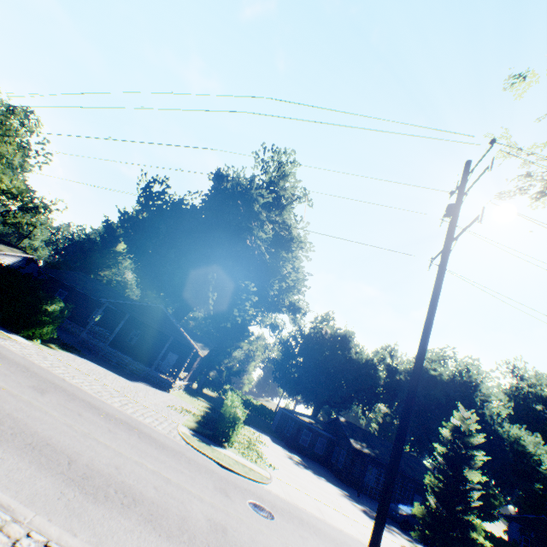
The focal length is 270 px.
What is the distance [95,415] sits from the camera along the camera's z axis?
430 inches

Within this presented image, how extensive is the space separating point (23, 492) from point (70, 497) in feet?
2.99

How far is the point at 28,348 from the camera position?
50.3ft

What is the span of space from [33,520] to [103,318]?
30.9m

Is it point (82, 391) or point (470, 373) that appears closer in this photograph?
point (82, 391)

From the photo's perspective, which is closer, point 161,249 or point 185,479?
point 185,479

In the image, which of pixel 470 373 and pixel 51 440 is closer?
pixel 51 440

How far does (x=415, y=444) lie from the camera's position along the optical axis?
149 feet

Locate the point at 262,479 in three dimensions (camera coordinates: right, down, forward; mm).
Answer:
(-543, 10483, 13891)

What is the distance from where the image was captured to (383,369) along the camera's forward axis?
151 ft

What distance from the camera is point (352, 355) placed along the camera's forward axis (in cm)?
5228

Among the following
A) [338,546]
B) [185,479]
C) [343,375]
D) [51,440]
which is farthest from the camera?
[343,375]

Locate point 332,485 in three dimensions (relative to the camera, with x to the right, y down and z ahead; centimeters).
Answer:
(507, 1805, 2334)

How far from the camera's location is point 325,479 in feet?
79.6

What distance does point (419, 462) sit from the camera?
32031 millimetres

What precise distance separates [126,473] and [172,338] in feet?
66.0

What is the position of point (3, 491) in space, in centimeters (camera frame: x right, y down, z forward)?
(-502, 405, 509)

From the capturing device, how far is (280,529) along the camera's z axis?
9.60 m

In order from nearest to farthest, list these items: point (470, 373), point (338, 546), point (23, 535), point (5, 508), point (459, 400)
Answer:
point (23, 535)
point (5, 508)
point (338, 546)
point (459, 400)
point (470, 373)

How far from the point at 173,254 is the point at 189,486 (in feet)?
111

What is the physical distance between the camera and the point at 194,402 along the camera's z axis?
28.5 meters

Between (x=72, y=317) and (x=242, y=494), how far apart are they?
98.1 ft

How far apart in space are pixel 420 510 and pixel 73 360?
24.7 metres
